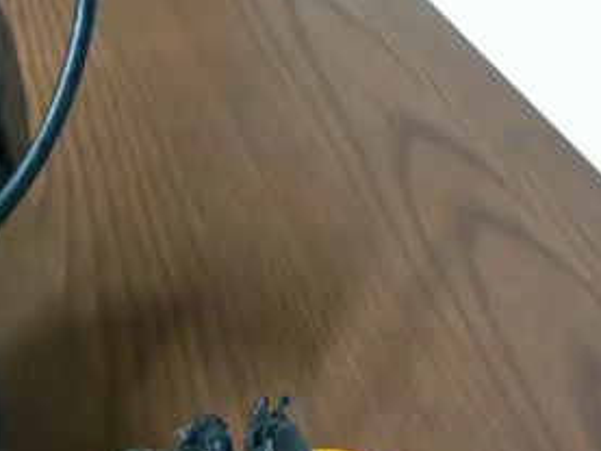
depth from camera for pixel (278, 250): 0.409 metres
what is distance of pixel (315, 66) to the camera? 0.529 metres
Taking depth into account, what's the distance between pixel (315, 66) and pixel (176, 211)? 0.177 metres
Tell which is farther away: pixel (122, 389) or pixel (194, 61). Pixel (194, 61)
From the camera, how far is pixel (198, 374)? 0.351 metres
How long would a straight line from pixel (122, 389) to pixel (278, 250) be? 0.122 metres
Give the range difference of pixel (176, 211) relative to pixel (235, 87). -0.083 metres
